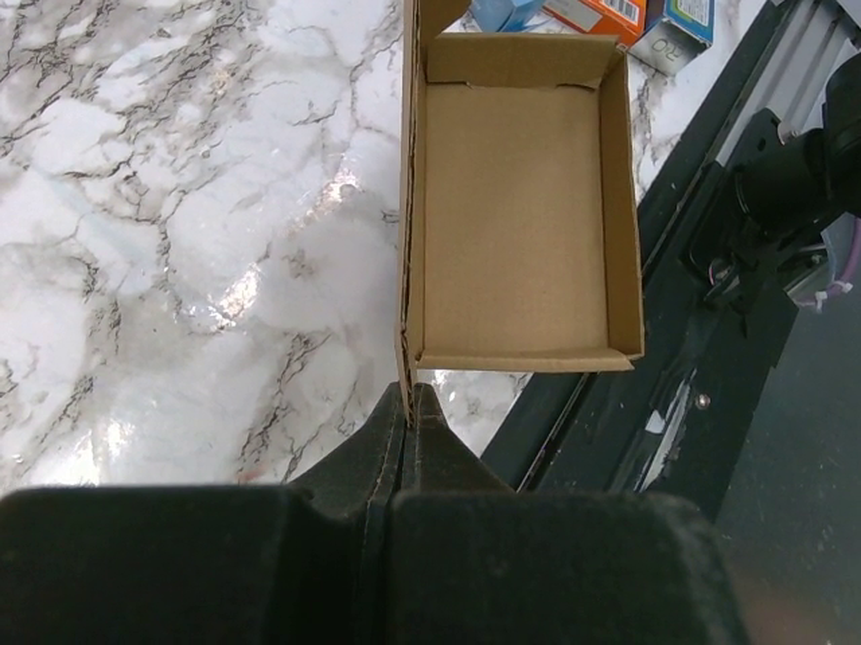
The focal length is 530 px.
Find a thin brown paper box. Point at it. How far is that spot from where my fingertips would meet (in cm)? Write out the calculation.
Where the fingertips would meet: pixel (411, 395), depth ≈ 14.9 cm
Thin brown paper box: pixel (521, 251), depth ≈ 22.3 cm
Ahead = object depth − fingertip depth = 22.3 − 14.9 = 7.4 cm
Right of the fingertips ≈ 4.3 cm
Down from the fingertips ≈ -5.1 cm
Total distance = √(ahead² + right² + down²) = √(7.4² + 4.3² + (-5.1)²) = 10.0 cm
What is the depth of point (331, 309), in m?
0.276
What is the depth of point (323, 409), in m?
0.263
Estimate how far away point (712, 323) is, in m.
0.381
